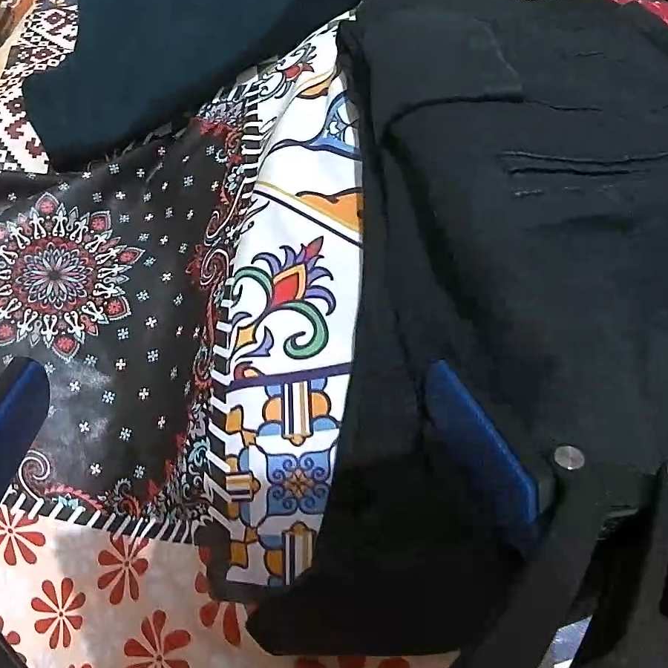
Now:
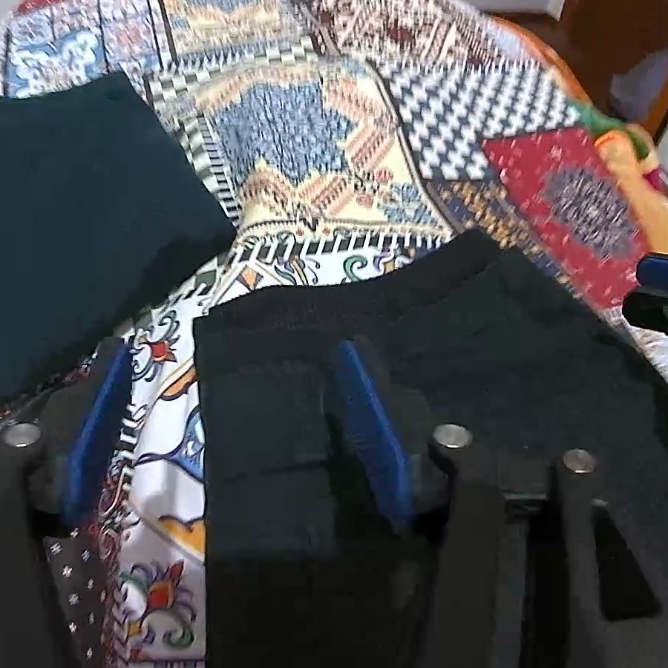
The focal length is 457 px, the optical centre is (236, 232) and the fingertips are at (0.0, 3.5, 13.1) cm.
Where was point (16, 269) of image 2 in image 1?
[135, 34]
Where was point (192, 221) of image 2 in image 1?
out of view
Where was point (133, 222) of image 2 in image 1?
out of view
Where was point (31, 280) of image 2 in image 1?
[151, 39]
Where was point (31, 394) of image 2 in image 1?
[138, 143]
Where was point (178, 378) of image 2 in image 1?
[317, 83]
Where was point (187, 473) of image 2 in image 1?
[330, 151]
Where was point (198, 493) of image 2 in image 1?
[346, 166]
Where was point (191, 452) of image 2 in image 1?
[335, 130]
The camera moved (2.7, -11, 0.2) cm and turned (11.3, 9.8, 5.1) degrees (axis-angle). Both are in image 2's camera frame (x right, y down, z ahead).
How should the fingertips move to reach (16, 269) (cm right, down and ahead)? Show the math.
In image 1: (135, 34)
Lens distortion: too large to triangulate
Depth ≈ 33.2 cm
Right of the camera ≈ -17.4 cm
Down from the camera ≈ 3.0 cm
From the fingertips = (right, down, depth) − fingertips = (-17.4, 3.0, 33.2) − (0.0, 3.5, 13.1) = (-17.4, -0.5, 20.1) cm
Would closing now pinch that exact spot? no
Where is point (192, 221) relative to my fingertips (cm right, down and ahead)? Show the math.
In image 1: out of view, so can't triangulate
Depth ≈ 29.8 cm
Right of the camera = (x − centre x) × depth / focal length = (192 − 236) × 29.8 / 457 = -2.9 cm
Down from the camera = (y − centre y) × depth / focal length = (221 − 232) × 29.8 / 457 = -0.7 cm
From the fingertips = (right, down, depth) − fingertips = (-2.9, -0.7, 29.8) − (0.0, 3.5, 13.1) = (-2.9, -4.2, 16.7) cm
Would closing now pinch that exact spot? no
